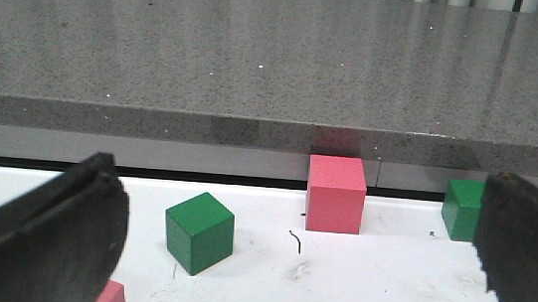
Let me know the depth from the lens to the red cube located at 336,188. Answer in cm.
50.9 cm.
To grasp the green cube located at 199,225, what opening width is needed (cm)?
7.6 cm.
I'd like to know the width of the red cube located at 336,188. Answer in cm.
6.0 cm.
